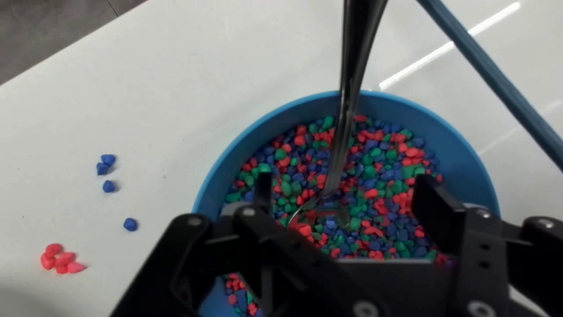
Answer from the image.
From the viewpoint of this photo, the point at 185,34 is 22.1cm away.
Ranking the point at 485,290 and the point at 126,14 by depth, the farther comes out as the point at 126,14.
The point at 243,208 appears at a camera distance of 12.8cm.
